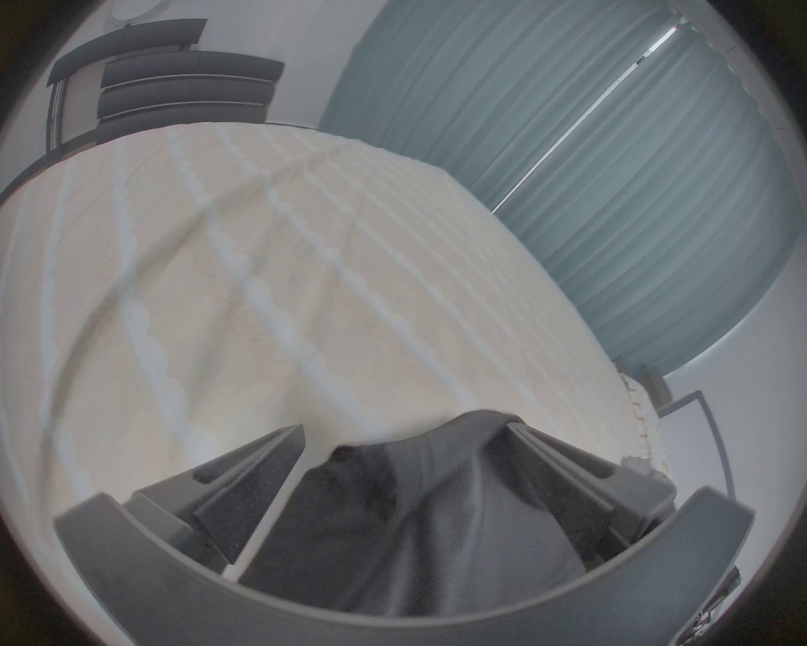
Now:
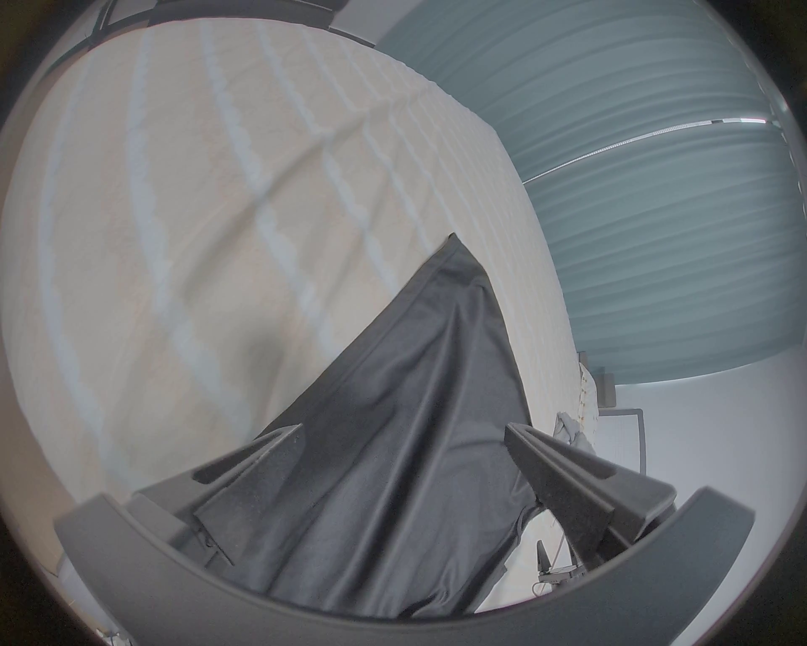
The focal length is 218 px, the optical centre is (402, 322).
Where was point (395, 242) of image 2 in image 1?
[243, 425]
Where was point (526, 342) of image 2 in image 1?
[560, 422]
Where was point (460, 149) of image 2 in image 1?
[397, 199]
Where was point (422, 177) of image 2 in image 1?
[315, 263]
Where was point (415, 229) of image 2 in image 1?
[291, 373]
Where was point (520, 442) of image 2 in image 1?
on the gripper
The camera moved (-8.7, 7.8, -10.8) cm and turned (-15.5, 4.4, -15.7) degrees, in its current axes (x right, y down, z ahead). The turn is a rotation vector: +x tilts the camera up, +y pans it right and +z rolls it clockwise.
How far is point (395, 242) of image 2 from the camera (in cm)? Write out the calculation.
In image 1: (243, 425)
Lens distortion: too large to triangulate
Estimated depth ≈ 19.6 cm
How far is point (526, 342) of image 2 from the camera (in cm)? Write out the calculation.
In image 1: (560, 422)
Lens distortion: too large to triangulate
Estimated depth ≈ 40.7 cm
